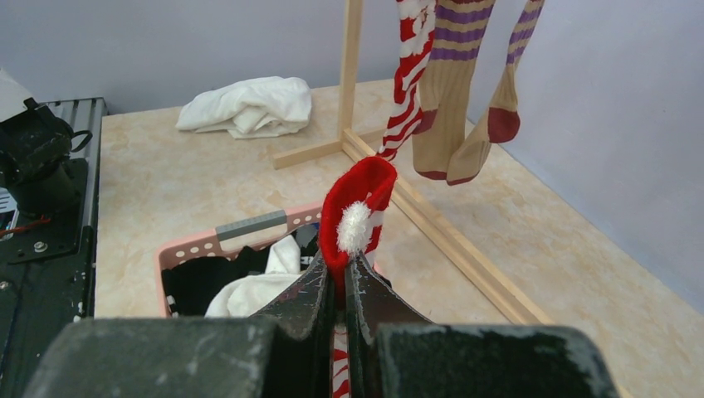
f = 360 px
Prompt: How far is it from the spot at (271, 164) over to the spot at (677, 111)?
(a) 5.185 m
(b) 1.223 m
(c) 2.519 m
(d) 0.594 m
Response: d

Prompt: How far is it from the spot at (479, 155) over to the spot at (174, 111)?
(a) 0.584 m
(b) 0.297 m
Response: a

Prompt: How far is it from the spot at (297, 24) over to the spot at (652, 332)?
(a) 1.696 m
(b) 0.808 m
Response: b

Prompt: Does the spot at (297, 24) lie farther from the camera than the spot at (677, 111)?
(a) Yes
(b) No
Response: a

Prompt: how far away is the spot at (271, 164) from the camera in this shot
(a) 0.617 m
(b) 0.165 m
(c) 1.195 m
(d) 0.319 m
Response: a

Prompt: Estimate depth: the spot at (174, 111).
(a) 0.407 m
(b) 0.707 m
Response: b

